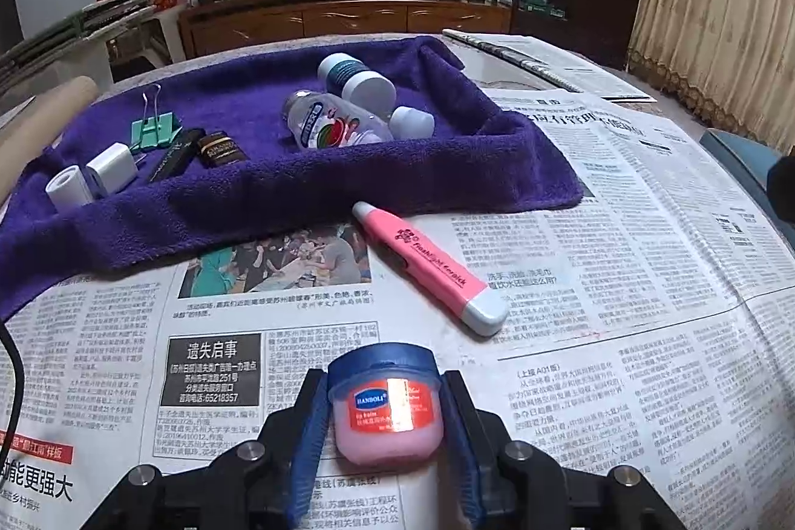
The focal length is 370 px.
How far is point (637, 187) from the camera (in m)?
0.216
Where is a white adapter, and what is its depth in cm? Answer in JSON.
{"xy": [111, 167], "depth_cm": 18.5}
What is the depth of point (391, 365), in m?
0.111
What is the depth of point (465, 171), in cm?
17.2
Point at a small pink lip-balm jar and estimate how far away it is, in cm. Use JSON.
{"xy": [385, 413], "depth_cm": 10.4}
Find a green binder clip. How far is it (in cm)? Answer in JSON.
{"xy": [152, 129], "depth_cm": 22.9}
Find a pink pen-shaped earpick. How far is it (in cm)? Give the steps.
Pixel: (429, 265)
Endpoints: (415, 281), (443, 250)
Apparent size = sqrt((443 - 415)^2 + (281 - 250)^2) = 42 px
Real size: about 1.8 cm
Distance = focal length * real size / apparent size = 370 * 1.8 / 42 = 15.9 cm
